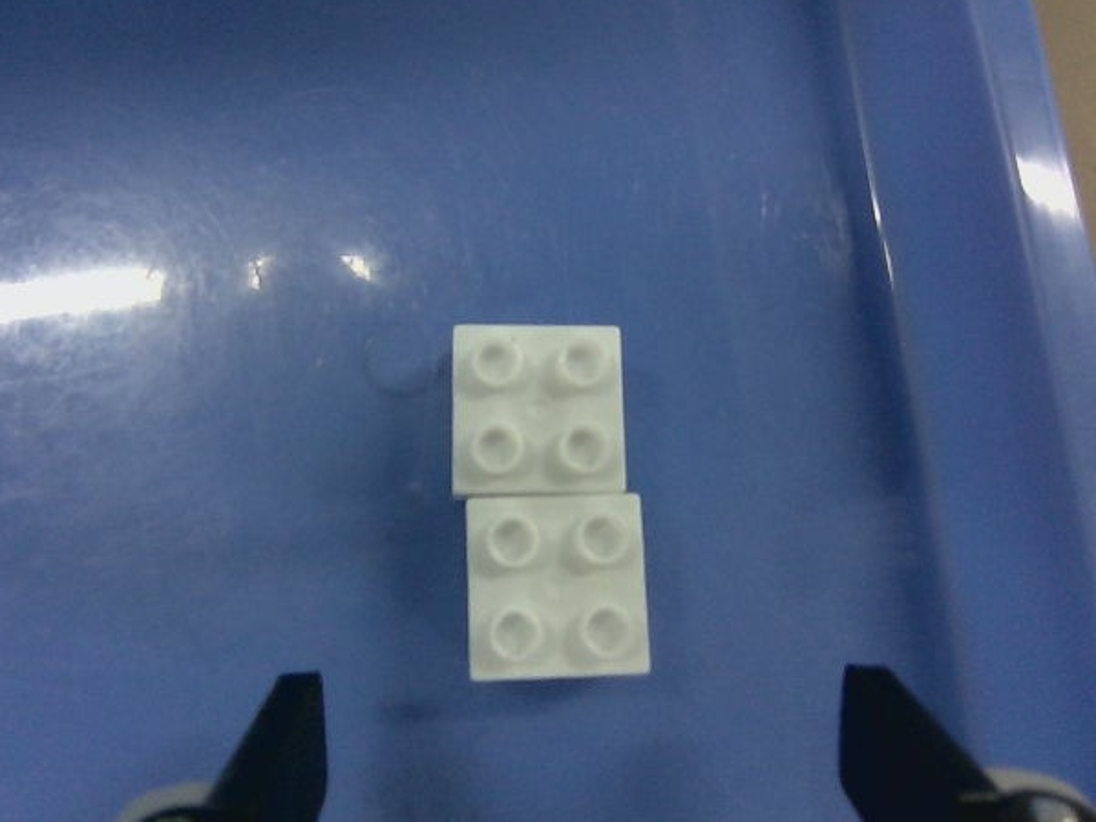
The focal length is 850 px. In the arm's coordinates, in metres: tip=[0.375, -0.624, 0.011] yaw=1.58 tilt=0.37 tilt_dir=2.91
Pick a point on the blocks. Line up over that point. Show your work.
Blocks: pixel (548, 503)
Spot straight below the gripper: (572, 686)
Error right in the picture ≈ -0.007 m
Error up in the picture ≈ 0.033 m
Picture right, in the arm's axes = (cos(yaw), sin(yaw)) = (cos(1.58), sin(1.58)) = (-0.009, 1.000)
Picture up, in the arm's axes = (-sin(yaw), cos(yaw)) = (-1.000, -0.009)
Move = error right × picture right + error up × picture up = -0.007 × (-0.009, 1.000) + 0.033 × (-1.000, -0.009) = (-0.033, -0.007) m
Goal = tip + move = (0.375, -0.624) + (-0.033, -0.007) = (0.342, -0.631) m
Distance to move = √((-0.033)² + (-0.007)²) = 0.034 m
Lined up before the move (within 0.02 m)? 0.034 ≥ 0.02, so no
